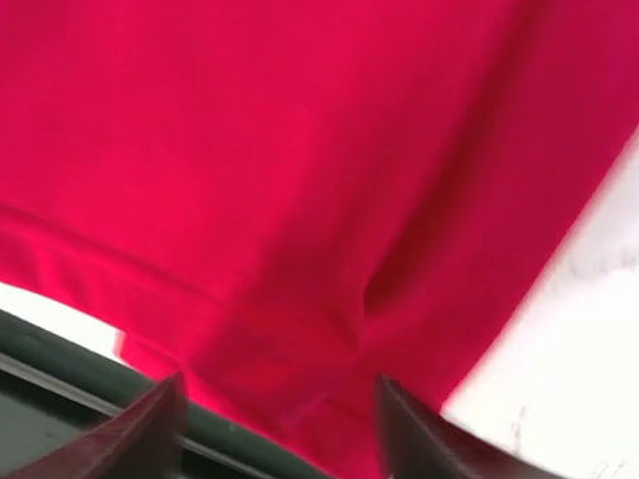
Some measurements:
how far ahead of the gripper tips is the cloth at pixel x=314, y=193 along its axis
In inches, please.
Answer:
1.7 in forward.
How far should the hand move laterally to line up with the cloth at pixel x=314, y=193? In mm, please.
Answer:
Just about 11 mm to the right.
